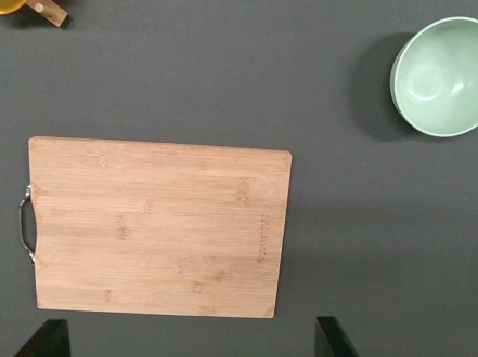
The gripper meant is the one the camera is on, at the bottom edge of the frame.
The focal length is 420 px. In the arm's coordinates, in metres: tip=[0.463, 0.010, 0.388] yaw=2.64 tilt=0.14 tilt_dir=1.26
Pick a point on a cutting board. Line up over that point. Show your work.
Cutting board: pixel (167, 229)
Going straight down, the gripper lands at: (203, 168)
Offset right in the picture: about -0.050 m
Offset up in the picture: about -0.082 m
Picture right, in the arm's axes = (cos(yaw), sin(yaw)) = (cos(2.64), sin(2.64)) = (-0.877, 0.481)
Picture up, in the arm's axes = (-sin(yaw), cos(yaw)) = (-0.481, -0.877)
Move = offset right * picture right + offset up * picture up = -0.050 * (-0.877, 0.481) + (-0.082) * (-0.481, -0.877) = (0.083, 0.048) m
Goal = tip + move = (0.463, 0.010) + (0.083, 0.048) = (0.546, 0.058) m
Length of the move = sqrt(0.083^2 + 0.048^2) = 0.096 m
Lined up before the move (within 0.02 m)? 0.096 >= 0.02, so no
